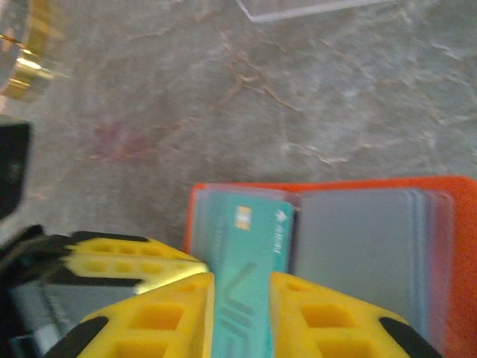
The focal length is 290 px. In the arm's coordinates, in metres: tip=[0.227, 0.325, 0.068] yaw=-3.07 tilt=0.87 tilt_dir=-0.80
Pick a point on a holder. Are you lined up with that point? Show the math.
Holder: pixel (462, 224)
Spot straight below the gripper: (297, 272)
Error right in the image ~ 0.059 m
Error up in the image ~ 0.020 m
Image right, in the arm's axes = (cos(yaw), sin(yaw)) = (cos(-3.07), sin(-3.07)) = (-0.997, -0.072)
Image up, in the arm's axes = (-sin(yaw), cos(yaw)) = (0.072, -0.997)
Move = error right * image right + error up * image up = 0.059 * (-0.997, -0.072) + 0.020 * (0.072, -0.997) = (-0.057, -0.024) m
Target = tip + move = (0.227, 0.325) + (-0.057, -0.024) = (0.170, 0.301) m
Distance to move = sqrt((-0.057)**2 + (-0.024)**2) = 0.062 m
Lined up (within 0.02 m)? 0.062 >= 0.02, so no
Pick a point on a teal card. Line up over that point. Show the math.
Teal card: pixel (250, 246)
Spot straight below the gripper: (297, 272)
Error right in the image ~ -0.024 m
Error up in the image ~ 0.011 m
Image right, in the arm's axes = (cos(yaw), sin(yaw)) = (cos(-3.07), sin(-3.07)) = (-0.997, -0.072)
Image up, in the arm's axes = (-sin(yaw), cos(yaw)) = (0.072, -0.997)
Move = error right * image right + error up * image up = -0.024 * (-0.997, -0.072) + 0.011 * (0.072, -0.997) = (0.025, -0.009) m
Target = tip + move = (0.227, 0.325) + (0.025, -0.009) = (0.252, 0.316) m
Distance to move = sqrt(0.025**2 + (-0.009)**2) = 0.027 m
Lined up to begin with (within 0.02 m)? 0.027 >= 0.02, so no
